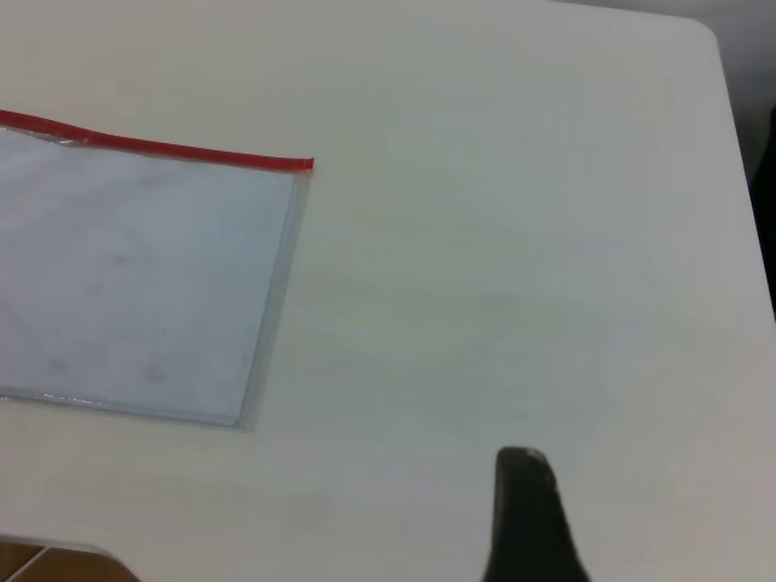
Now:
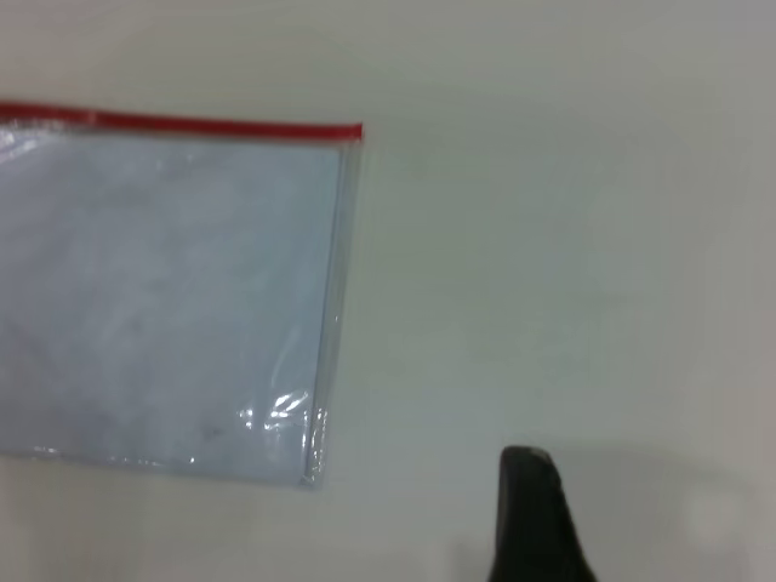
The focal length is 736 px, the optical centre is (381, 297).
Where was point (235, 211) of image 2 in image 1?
[200, 212]
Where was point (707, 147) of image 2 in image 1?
[578, 203]
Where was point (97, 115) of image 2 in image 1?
[92, 134]
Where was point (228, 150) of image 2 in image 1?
[200, 170]
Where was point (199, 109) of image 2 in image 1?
[179, 140]
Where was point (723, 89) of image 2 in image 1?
[589, 167]
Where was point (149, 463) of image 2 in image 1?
[90, 401]
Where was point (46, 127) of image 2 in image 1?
[46, 138]
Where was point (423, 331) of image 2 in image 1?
[353, 311]
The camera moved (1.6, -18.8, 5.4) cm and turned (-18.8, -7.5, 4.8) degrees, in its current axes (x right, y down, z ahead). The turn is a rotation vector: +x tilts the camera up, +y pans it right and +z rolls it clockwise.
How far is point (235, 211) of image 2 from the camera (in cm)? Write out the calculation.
In image 1: (200, 212)
Lens distortion: small
Without the rotation = (200, 212) rotated by (18.8, 7.5, -4.8) degrees = (271, -33)
Parallax in y = -33 − 211 = -244 px
Pixels from centre = -33 − 297 = -330 px
Depth = (focal length × move down − pixels from centre × move ahead) ÷ parallax = (736 × (-18.8) − (-330) × 5.4) ÷ (-244) = (-13836.8 − (-1782)) ÷ (-244) = -12054.8 ÷ (-244) = 49.4 cm
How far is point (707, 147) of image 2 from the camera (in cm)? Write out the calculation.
In image 1: (578, 203)
Lens distortion: small
Without the rotation = (578, 203) rotated by (18.8, 7.5, -4.8) degrees = (694, -99)
Parallax in y = -99 − 147 = -246 px
Pixels from centre = -99 − 297 = -396 px
Depth = (focal length × move down − pixels from centre × move ahead) ÷ parallax = (736 × (-18.8) − (-396) × 5.4) ÷ (-246) = (-13836.8 − (-2138.4)) ÷ (-246) = -11698.4 ÷ (-246) = 47.6 cm
